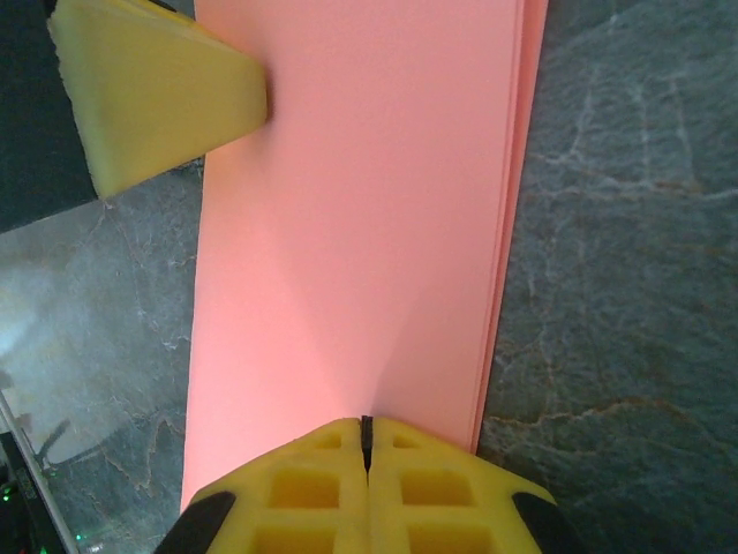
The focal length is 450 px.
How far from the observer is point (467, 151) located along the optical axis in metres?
0.072

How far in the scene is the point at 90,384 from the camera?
0.238 meters

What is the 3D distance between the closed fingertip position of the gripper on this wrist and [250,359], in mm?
48

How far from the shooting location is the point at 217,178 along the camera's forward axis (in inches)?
4.96

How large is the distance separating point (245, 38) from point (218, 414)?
4.26 inches

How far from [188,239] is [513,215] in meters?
0.109

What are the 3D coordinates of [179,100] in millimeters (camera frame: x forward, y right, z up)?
(89, -39, 34)

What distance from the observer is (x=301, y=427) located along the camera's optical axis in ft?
0.366

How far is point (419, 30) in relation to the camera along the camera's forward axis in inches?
2.98

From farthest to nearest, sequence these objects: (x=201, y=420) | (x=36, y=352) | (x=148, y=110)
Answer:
(x=36, y=352) → (x=201, y=420) → (x=148, y=110)

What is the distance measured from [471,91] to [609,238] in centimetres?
3.1

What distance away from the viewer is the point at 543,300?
0.223 feet

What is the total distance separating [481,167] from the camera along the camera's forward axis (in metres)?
0.071

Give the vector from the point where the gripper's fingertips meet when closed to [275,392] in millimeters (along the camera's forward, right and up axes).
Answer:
(25, -26, 4)

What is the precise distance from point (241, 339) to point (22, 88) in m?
0.075

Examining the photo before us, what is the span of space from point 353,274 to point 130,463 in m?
0.181

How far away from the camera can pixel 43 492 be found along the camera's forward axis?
0.370 meters

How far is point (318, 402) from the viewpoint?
106 millimetres

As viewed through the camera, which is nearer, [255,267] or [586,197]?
[586,197]

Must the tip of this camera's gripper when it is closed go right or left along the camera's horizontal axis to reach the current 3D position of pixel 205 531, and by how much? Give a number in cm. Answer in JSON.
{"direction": "left", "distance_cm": 2.1}

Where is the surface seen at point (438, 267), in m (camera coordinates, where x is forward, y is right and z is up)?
(0.079, 0.011, 0.001)

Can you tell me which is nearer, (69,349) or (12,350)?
(69,349)

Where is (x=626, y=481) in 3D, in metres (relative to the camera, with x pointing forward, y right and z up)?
(0.063, 0.035, -0.029)

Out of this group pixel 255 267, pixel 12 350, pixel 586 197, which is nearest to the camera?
pixel 586 197

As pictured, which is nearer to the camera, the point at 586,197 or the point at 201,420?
the point at 586,197

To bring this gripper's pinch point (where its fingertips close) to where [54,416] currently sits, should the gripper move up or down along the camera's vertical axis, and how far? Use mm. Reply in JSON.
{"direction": "down", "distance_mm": 63}

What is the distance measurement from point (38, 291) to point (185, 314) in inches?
8.52
